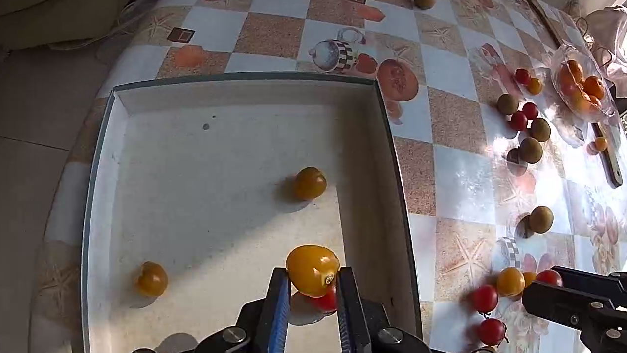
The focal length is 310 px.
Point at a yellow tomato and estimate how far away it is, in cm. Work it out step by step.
Location: (311, 269)
Edge pixels: (286, 261), (335, 278)
Size in pixels = sqrt((335 - 286)**2 + (278 - 261)**2) = 52 px
Actual size ~ 2.0 cm
Depth = focal length * actual size / size in pixels = 310 * 2.0 / 52 = 11.9 cm
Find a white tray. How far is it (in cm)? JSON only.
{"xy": [231, 88], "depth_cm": 21.5}
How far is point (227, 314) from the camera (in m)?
0.181
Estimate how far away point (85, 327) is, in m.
0.137
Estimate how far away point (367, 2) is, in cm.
30.7
